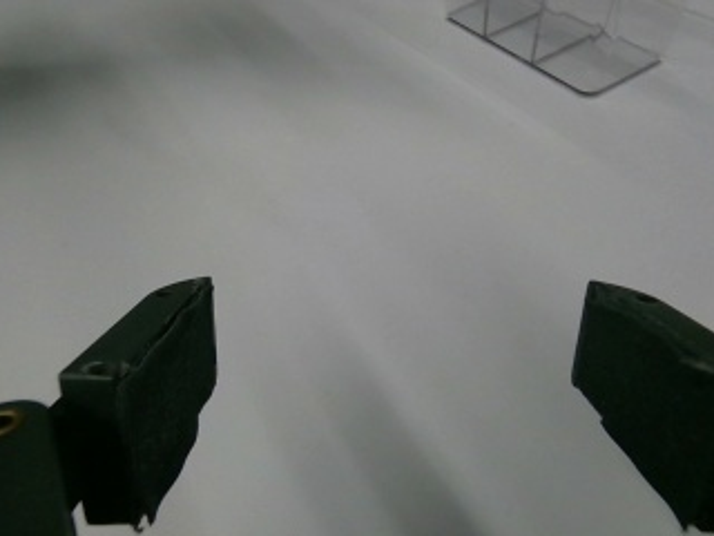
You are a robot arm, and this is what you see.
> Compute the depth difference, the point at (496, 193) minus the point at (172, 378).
149 mm
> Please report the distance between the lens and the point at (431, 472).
153 mm
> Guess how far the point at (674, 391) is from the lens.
72 mm
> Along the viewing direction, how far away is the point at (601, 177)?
221 mm
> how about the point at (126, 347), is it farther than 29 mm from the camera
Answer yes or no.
yes
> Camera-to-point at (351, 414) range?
168 mm
